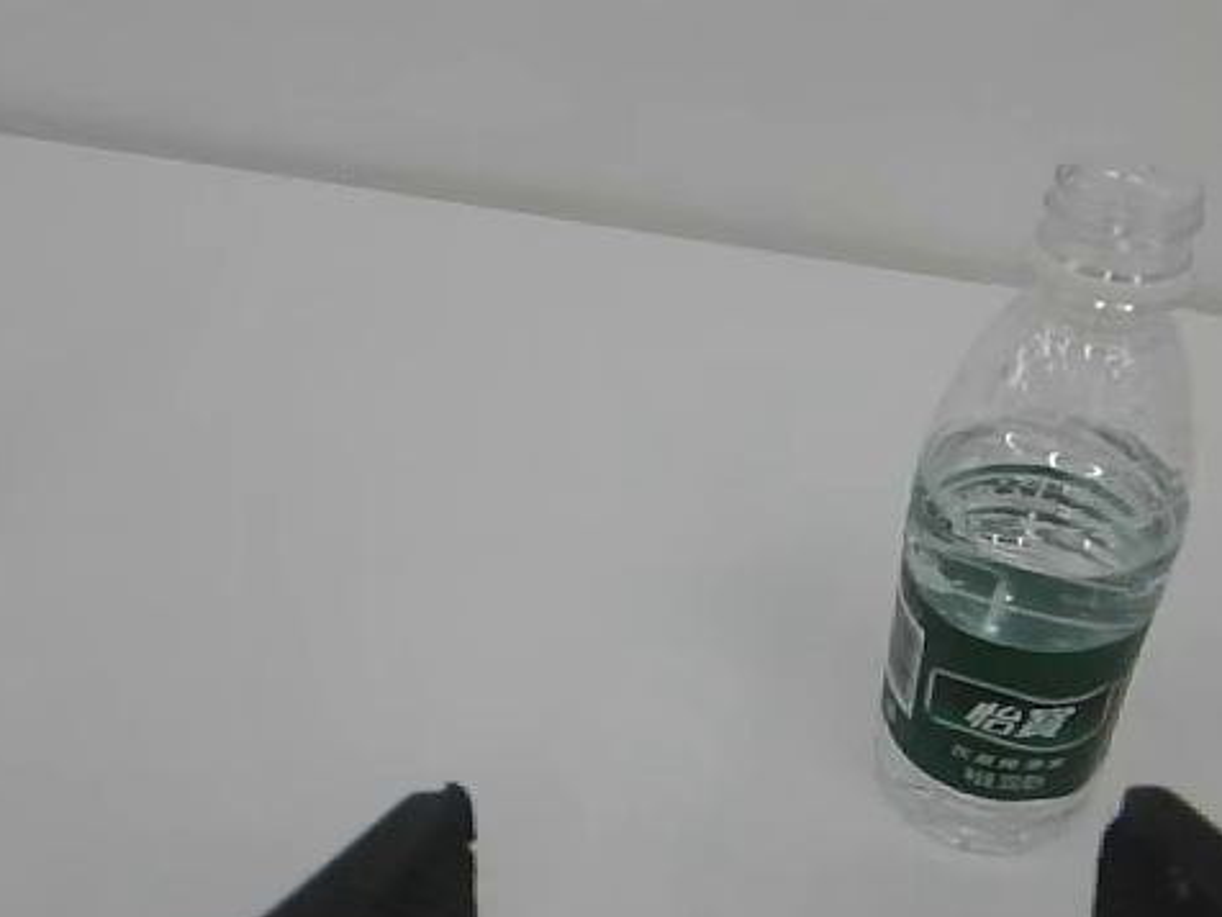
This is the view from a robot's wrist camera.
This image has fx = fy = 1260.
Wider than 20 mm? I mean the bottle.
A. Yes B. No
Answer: A
